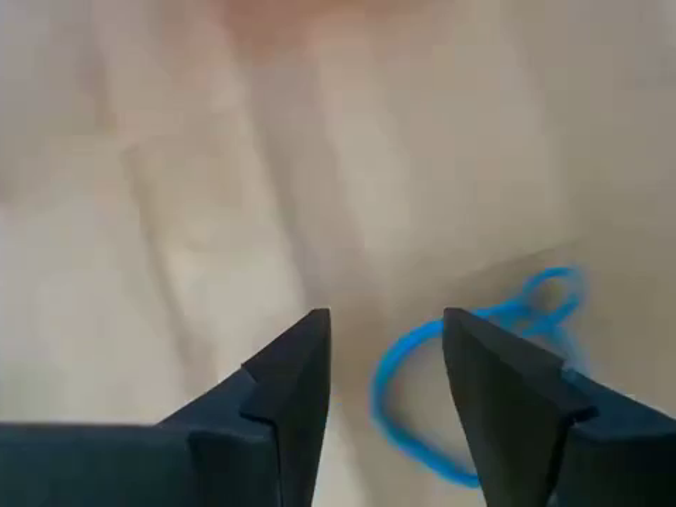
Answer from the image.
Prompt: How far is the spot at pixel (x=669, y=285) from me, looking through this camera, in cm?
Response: 13.9 centimetres, roughly.

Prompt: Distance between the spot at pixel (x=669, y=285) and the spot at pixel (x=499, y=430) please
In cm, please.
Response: It's about 10.0 centimetres.

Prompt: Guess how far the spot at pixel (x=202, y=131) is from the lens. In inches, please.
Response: I'd estimate 6.5 inches.

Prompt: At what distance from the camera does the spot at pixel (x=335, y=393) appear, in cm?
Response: Roughly 15.1 centimetres.

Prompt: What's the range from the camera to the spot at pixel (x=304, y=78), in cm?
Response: That's 16.1 centimetres.

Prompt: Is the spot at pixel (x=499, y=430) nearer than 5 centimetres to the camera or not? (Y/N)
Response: N

